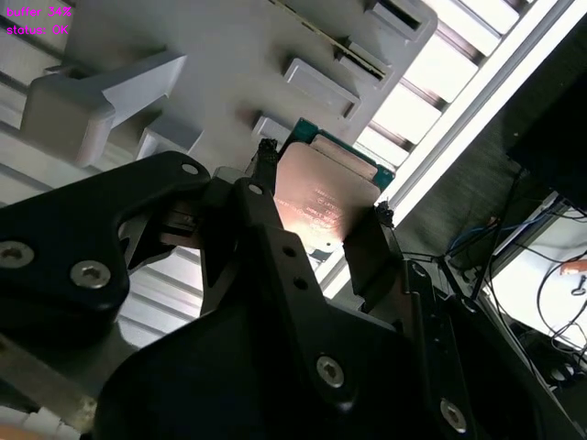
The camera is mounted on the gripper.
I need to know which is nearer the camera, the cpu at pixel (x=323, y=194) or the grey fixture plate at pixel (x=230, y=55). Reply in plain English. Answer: Should be the cpu.
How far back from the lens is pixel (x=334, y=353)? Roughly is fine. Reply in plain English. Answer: It's roughly 65 mm from the lens.
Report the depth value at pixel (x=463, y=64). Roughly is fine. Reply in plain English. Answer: Estimated at 267 mm.
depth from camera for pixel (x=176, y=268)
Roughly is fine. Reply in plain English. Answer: 368 mm.
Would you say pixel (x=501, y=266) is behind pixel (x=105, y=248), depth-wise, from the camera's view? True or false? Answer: True.
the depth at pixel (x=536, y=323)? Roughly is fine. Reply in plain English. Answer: I'd say 1395 mm.
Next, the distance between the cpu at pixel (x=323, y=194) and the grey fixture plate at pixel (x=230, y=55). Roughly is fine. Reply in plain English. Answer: That's roughly 168 mm.
